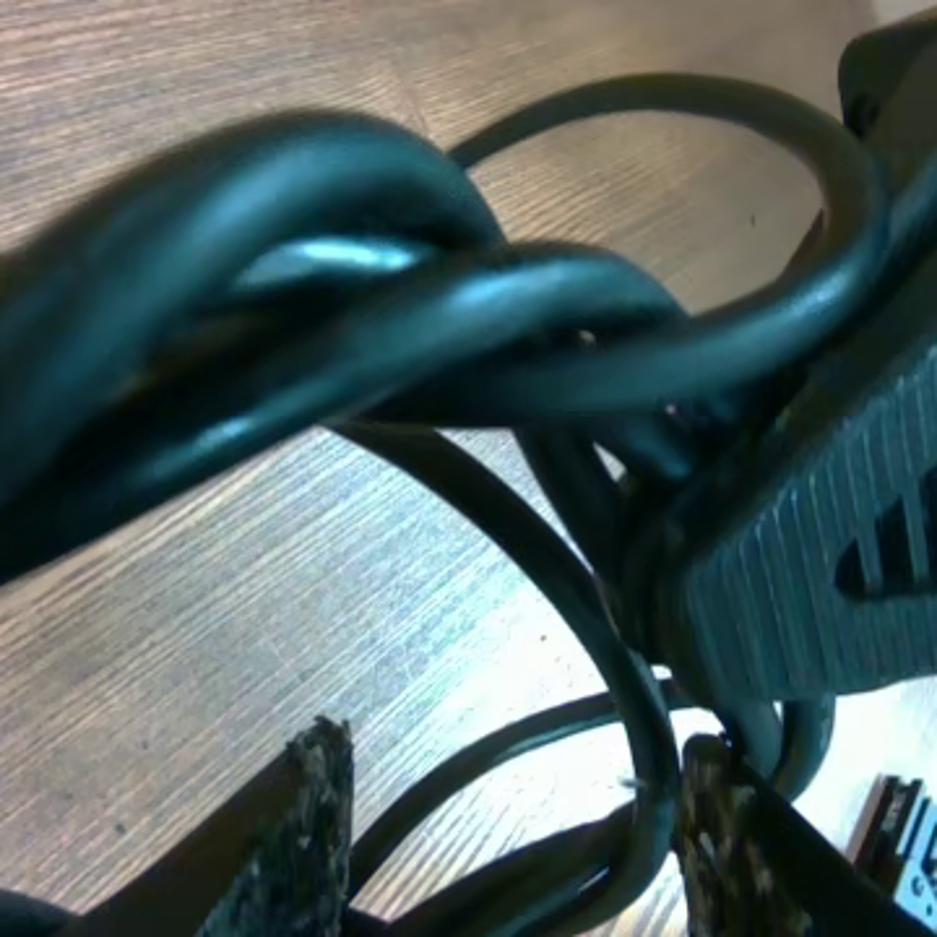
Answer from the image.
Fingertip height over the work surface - 0.168 m
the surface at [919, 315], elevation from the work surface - 0.217 m
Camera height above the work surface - 0.244 m
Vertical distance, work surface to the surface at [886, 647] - 0.209 m
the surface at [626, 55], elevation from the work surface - 0.000 m
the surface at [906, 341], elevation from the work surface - 0.216 m
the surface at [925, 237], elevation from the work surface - 0.216 m
